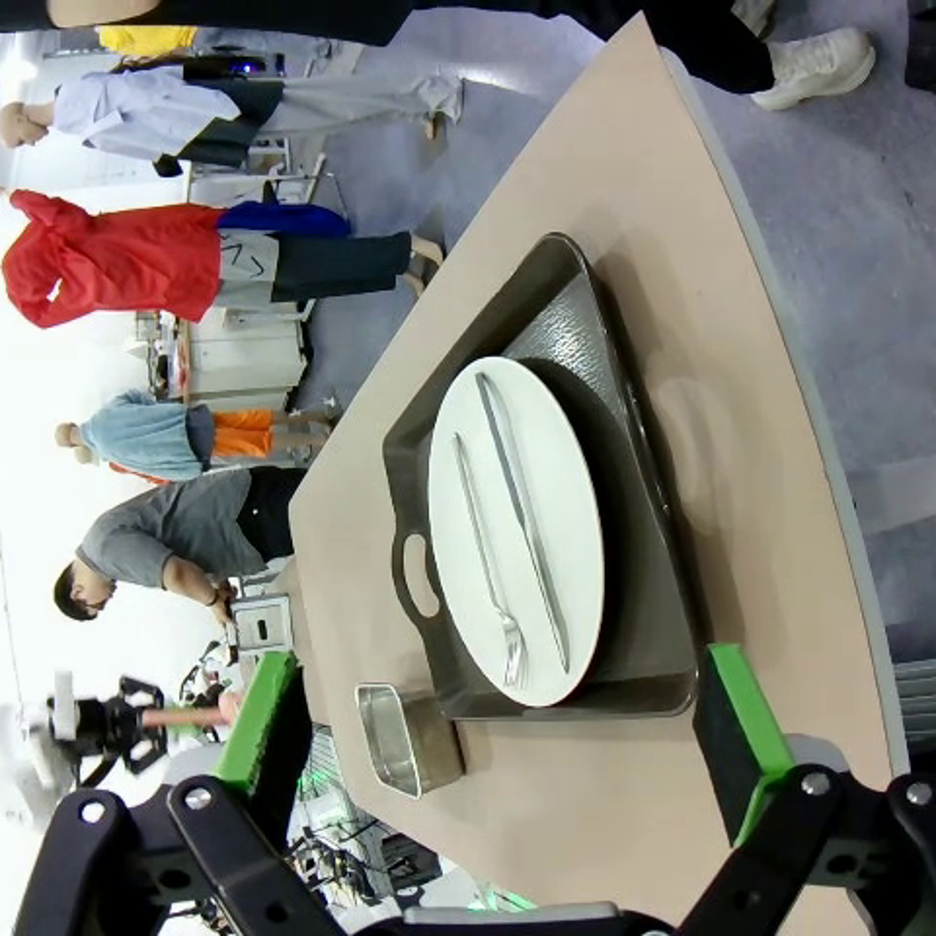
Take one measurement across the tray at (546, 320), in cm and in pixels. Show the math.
Actual size ≈ 29.4 cm
Opposite edges: (480, 317), (574, 718)
Size in the image = √((574 - 480)² + (718 - 317)²) = 412 px
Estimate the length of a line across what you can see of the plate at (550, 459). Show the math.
Actual size ≈ 25.3 cm
Opposite edges: (487, 360), (544, 704)
Size in the image = √((544 - 487)² + (704 - 360)²) = 349 px
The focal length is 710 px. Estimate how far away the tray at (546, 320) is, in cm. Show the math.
Depth = focal length × actual size / size in the image = 710 × 29.4 / 412 = 50.7 cm
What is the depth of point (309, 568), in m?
1.233
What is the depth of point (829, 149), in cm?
112.2
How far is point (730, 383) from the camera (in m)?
0.342
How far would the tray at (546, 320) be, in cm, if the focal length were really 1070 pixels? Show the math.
Depth = focal length × actual size / size in the image = 1070 × 29.4 / 412 = 76.4 cm
